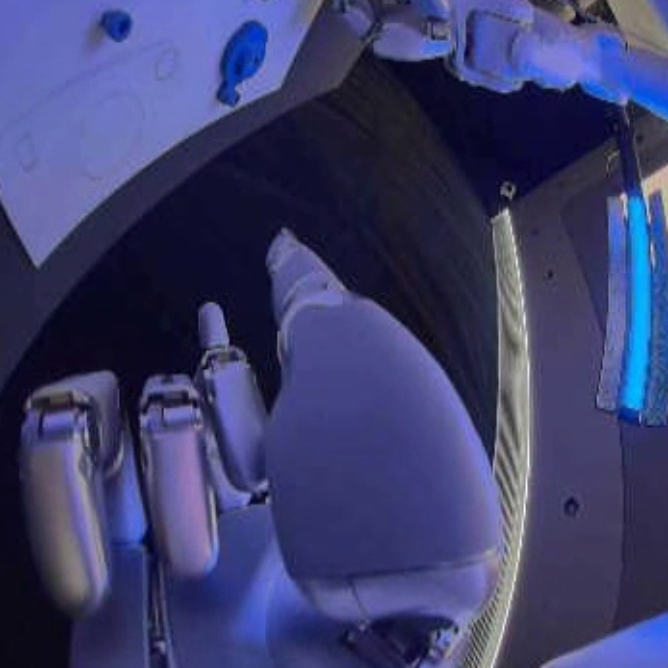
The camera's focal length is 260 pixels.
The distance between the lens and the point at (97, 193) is 5.8 inches.
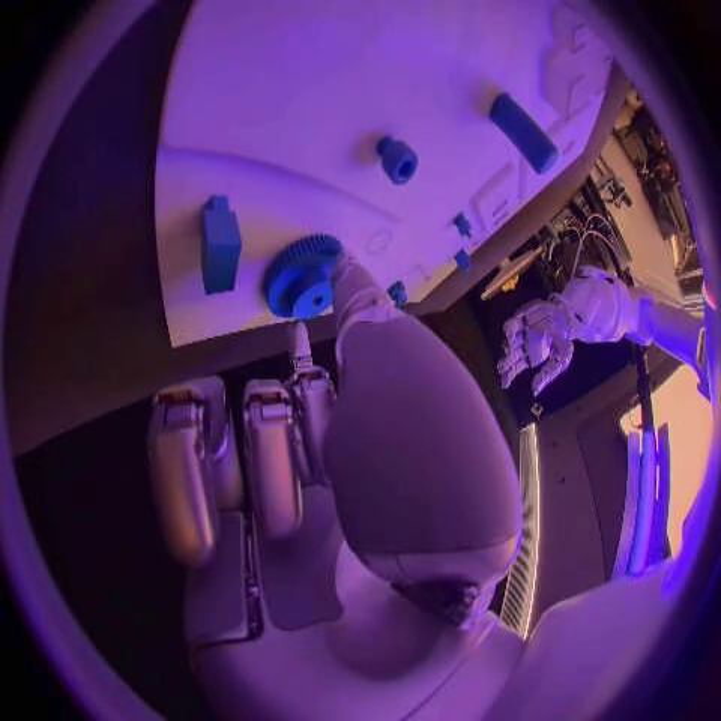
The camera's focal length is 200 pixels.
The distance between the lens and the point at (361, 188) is 3.3 inches.
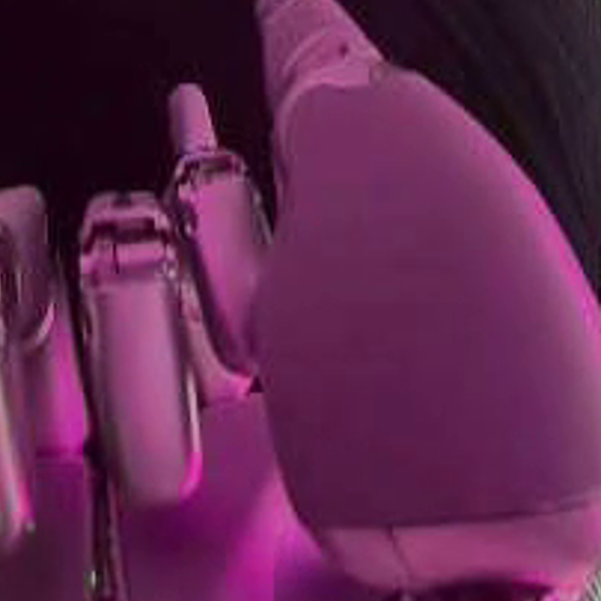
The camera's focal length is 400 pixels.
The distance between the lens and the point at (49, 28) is 9.7 inches.
